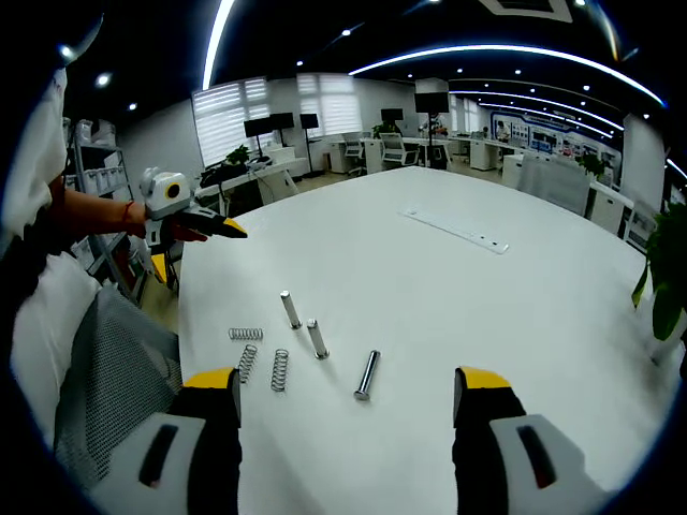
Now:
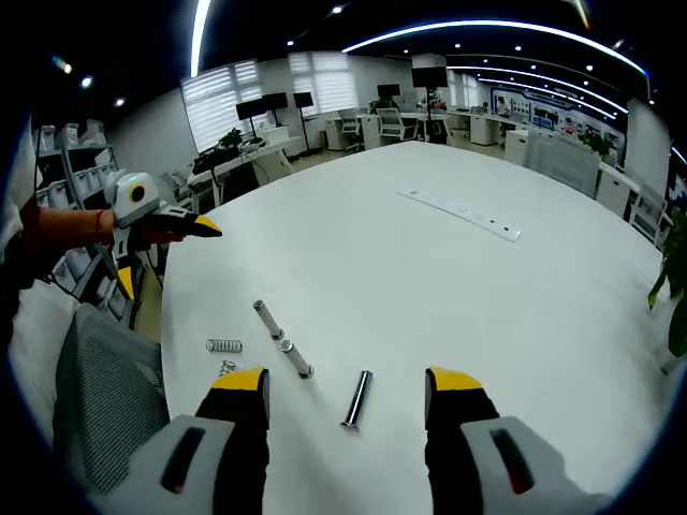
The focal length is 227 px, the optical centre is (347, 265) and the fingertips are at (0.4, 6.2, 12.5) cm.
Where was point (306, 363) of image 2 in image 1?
[324, 345]
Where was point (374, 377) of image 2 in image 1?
[381, 356]
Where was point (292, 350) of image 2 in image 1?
[317, 327]
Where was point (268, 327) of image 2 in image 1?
[290, 317]
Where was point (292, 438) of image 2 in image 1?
[311, 406]
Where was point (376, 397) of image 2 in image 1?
[383, 372]
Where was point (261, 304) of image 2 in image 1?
[287, 293]
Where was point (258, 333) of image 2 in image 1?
[277, 323]
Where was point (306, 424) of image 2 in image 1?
[323, 395]
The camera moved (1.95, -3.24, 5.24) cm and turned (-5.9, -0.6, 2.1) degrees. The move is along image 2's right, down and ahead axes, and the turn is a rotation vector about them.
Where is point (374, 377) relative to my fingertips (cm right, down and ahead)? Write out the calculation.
Match in image 1: (381, 356)
Lens distortion: too large to triangulate
Depth by eye: about 20.0 cm
Right of the camera: about 2.6 cm
Down from the camera: about 10.9 cm
Offset = (right, down, depth) - fingertips = (2.6, 10.9, 20.0) - (0.4, 6.2, 12.5) = (2.2, 4.7, 7.5) cm
Would closing now pinch that exact spot? no
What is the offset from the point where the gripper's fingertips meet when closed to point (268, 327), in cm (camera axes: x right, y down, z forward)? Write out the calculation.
Match in image 1: (290, 317)
Lens distortion: too large to triangulate
Depth by eye: about 23.7 cm
Right of the camera: about -8.9 cm
Down from the camera: about 7.0 cm
Offset = (right, down, depth) - fingertips = (-8.9, 7.0, 23.7) - (0.4, 6.2, 12.5) = (-9.3, 0.8, 11.2) cm
Would closing now pinch that exact spot? no
